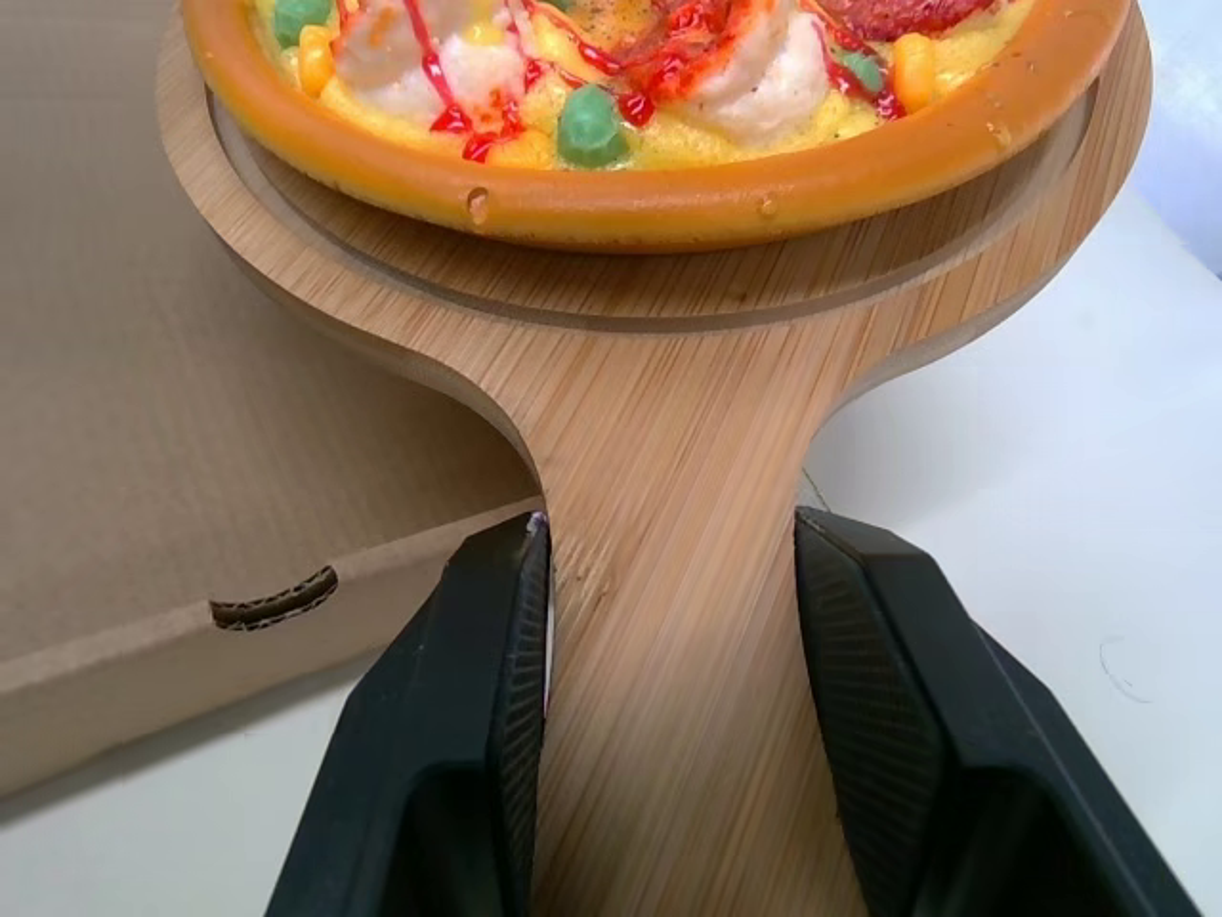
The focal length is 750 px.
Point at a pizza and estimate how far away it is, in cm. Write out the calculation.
Location: (524, 85)
Endpoints: (293, 85), (959, 85)
Apparent span = 959 - 293 = 666 px
Real span ~ 10.3 cm
Distance = focal length * real span / apparent span = 750 * 10.3 / 666 = 11.6 cm
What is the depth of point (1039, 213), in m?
0.118
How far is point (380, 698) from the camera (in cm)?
6.4
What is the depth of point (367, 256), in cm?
11.8
